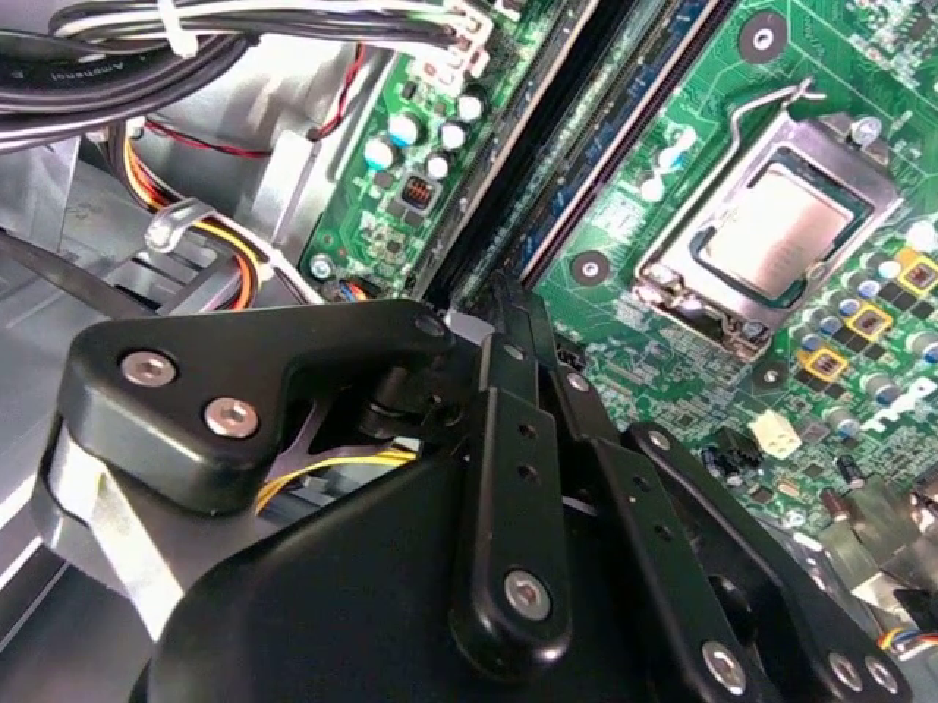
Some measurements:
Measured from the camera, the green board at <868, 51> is 14.7 cm away.
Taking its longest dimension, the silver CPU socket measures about 7.2 cm.
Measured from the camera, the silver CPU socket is 16.2 cm away.
